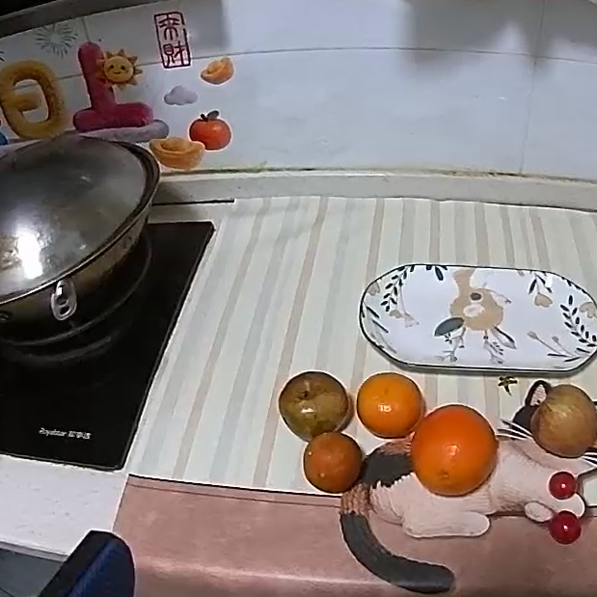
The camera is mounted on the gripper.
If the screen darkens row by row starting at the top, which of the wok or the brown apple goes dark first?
the wok
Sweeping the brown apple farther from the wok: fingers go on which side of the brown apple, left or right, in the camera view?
left
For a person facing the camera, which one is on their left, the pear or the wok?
the pear
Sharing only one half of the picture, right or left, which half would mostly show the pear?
right
